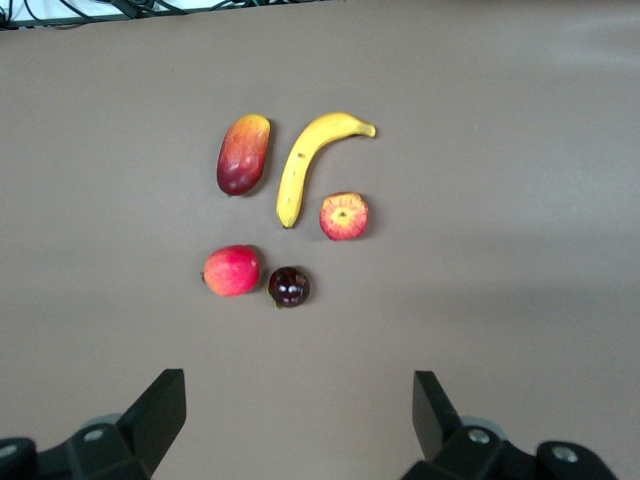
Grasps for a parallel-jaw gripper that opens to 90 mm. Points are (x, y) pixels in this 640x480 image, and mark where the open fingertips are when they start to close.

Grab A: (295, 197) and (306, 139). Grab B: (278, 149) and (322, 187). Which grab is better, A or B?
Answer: B

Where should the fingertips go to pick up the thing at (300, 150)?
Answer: [[291, 144], [319, 169]]

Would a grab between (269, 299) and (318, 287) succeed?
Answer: Yes

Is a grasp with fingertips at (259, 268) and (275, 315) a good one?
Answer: No

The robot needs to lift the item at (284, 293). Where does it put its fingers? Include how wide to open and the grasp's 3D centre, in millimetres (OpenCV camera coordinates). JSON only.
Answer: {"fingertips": [[273, 263], [309, 306]], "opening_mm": 82, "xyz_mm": [-47, 60, 577]}

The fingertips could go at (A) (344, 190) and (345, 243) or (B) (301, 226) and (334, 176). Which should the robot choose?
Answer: A

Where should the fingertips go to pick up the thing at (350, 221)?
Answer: [[344, 187], [346, 246]]

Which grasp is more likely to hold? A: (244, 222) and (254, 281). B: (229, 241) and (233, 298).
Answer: B

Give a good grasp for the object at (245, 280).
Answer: [[223, 242], [245, 299]]

